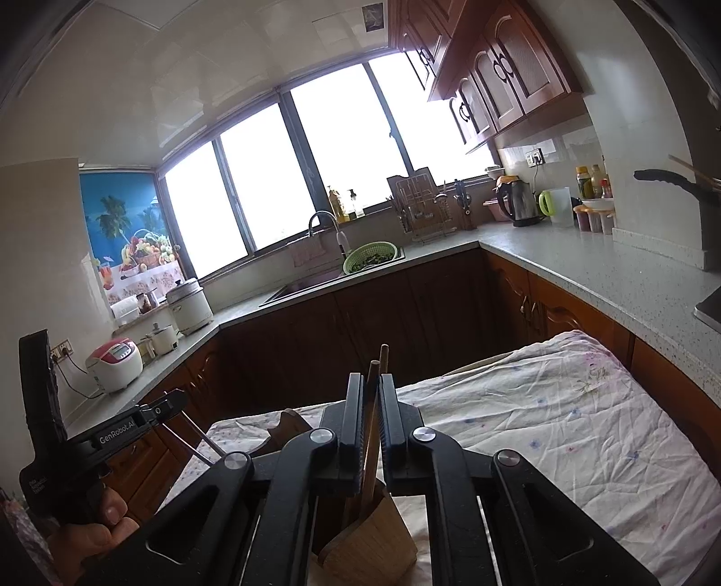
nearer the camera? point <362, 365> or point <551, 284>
Going with point <551, 284>.

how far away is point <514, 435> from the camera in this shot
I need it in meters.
Point <514, 435> sits about 0.28 meters away.

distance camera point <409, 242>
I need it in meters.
Estimated at 1.67 meters.

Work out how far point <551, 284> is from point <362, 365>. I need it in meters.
Roughly 1.02 meters in a straight line.

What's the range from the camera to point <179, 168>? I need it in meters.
Maybe 1.81 meters.

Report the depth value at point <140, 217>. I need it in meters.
I'd say 1.58 meters.

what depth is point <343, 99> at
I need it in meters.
Close to 1.60 meters.

